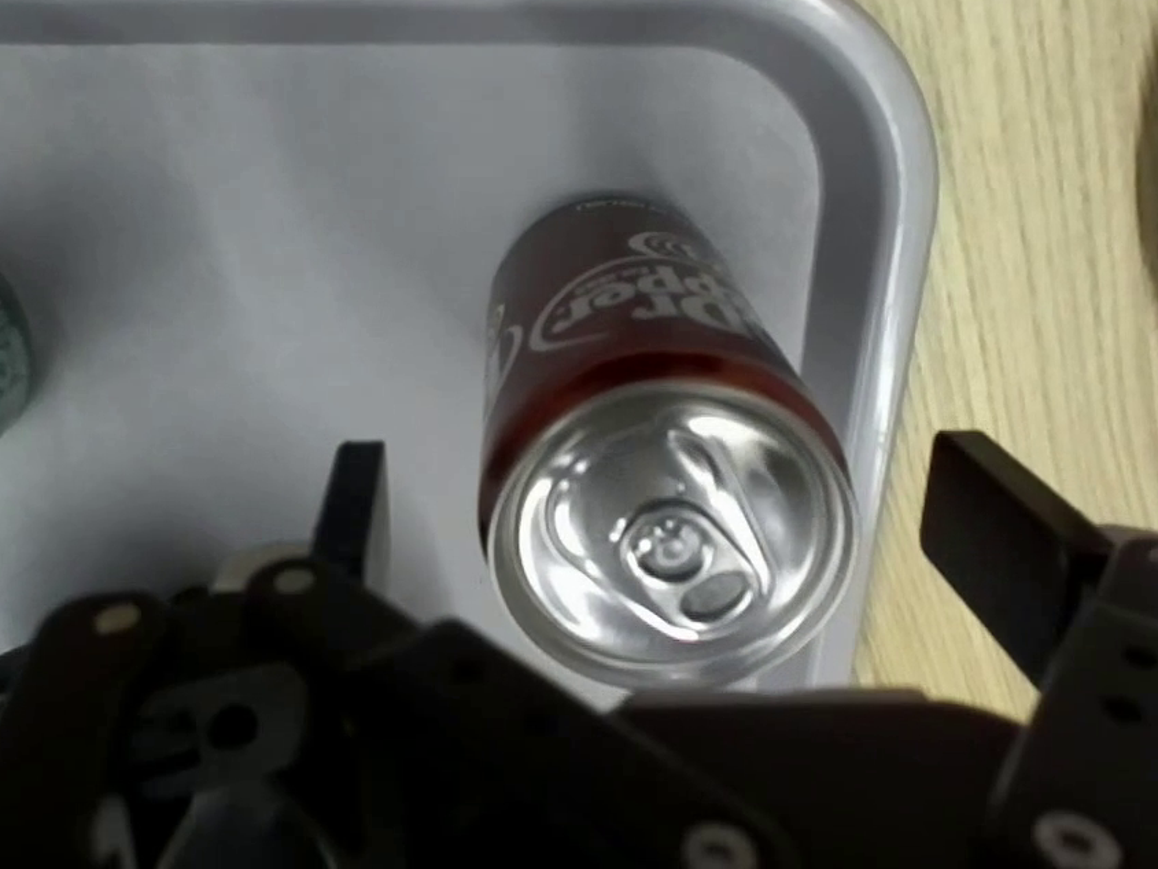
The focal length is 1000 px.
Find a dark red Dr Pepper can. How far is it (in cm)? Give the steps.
Pixel: (663, 493)
Edges: (485, 442), (837, 442)
Apparent span = 837 - 485 = 352 px
True span ~ 5.0 cm
Distance from the camera = focal length * true span / apparent span = 1000 * 5.0 / 352 = 14.2 cm
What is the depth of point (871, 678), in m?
0.286
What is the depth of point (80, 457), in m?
0.265
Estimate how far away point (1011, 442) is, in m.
0.257
